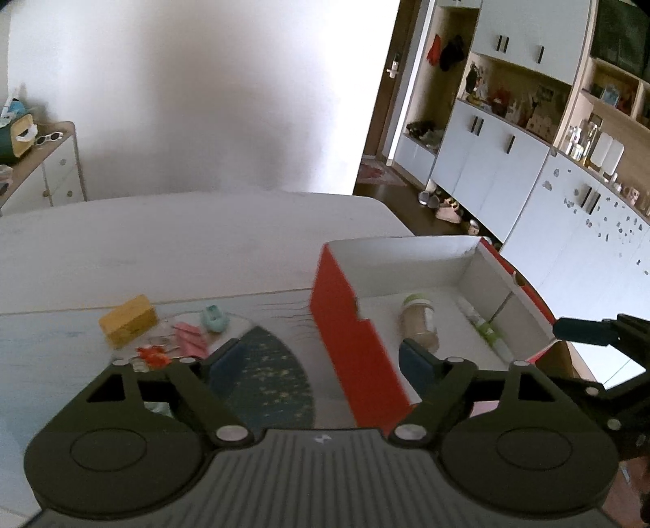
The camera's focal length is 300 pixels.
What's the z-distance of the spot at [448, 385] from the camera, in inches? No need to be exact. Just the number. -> 3
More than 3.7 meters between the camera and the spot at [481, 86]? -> No.
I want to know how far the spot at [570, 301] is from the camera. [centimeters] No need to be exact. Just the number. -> 136
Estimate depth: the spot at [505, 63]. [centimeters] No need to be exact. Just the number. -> 155
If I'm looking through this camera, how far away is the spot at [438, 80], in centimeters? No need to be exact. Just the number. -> 241
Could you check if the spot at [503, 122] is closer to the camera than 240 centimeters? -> Yes.
